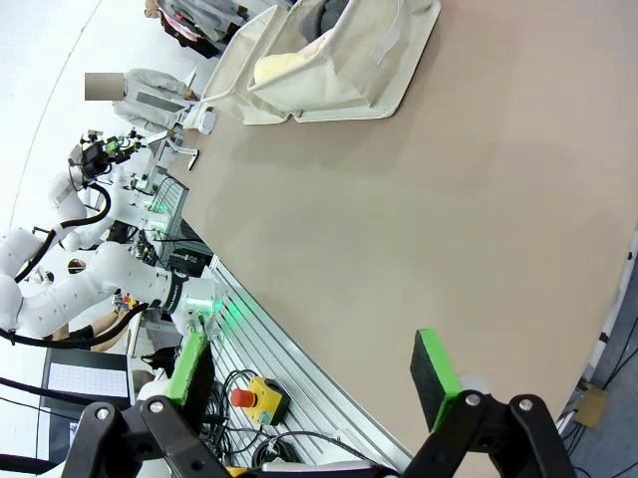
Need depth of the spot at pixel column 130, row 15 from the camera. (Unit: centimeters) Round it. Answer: approx. 379 centimeters
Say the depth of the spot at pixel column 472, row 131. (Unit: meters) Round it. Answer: approx. 0.34 meters
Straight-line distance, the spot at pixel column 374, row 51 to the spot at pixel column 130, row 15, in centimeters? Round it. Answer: approx. 526 centimeters
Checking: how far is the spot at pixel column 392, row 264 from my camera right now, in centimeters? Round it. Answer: approx. 38 centimeters
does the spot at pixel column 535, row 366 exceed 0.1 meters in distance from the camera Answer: yep
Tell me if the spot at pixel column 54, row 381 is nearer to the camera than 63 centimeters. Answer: nope
